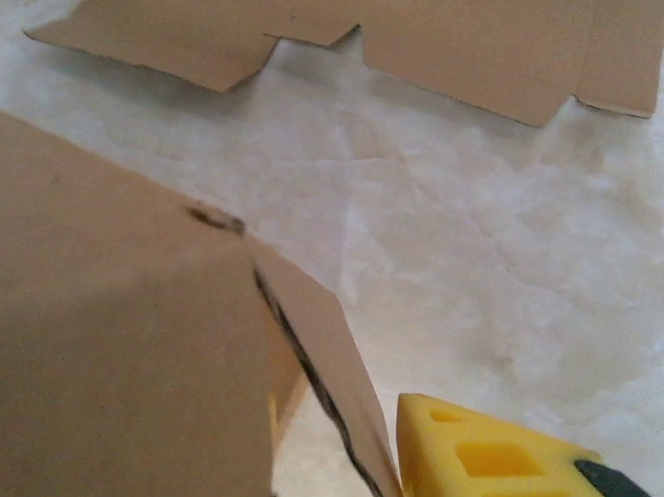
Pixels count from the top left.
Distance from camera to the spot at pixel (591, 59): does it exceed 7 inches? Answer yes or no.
Yes.
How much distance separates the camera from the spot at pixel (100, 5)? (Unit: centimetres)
32.1
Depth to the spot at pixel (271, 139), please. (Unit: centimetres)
27.8
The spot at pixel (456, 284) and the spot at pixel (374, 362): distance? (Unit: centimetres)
6.2
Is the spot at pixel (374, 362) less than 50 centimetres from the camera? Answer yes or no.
Yes.
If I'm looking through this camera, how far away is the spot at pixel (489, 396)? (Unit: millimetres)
221
